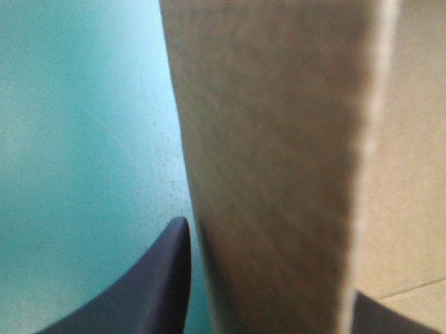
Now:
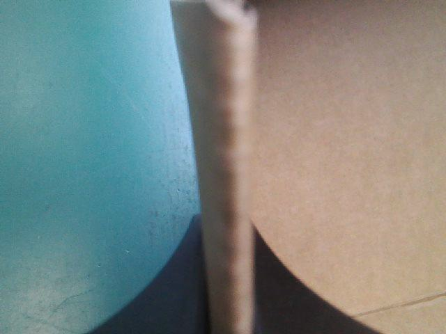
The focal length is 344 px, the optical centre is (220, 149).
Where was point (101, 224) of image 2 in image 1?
[92, 261]
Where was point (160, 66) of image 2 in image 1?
[145, 106]
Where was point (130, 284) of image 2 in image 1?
hidden
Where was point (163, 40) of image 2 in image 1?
[146, 82]
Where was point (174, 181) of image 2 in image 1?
[162, 214]
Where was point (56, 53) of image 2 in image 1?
[44, 98]
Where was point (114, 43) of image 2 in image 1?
[100, 86]
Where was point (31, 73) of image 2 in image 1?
[20, 118]
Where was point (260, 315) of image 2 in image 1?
on the gripper
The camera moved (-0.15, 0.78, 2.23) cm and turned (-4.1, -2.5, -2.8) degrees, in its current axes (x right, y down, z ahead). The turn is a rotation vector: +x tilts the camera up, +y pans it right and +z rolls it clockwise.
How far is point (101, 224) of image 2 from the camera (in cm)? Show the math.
Same point in image 1: (92, 261)
Lens distortion: small
Without the rotation = (92, 261) rotated by (4.1, 2.5, 2.8) degrees = (107, 227)
Disparity in x = 107 − 101 = 6 px, too small to triangulate
Estimated depth ≈ 34.1 cm
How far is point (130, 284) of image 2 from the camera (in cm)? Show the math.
Same point in image 1: hidden, so can't triangulate
Estimated depth ≈ 33.0 cm
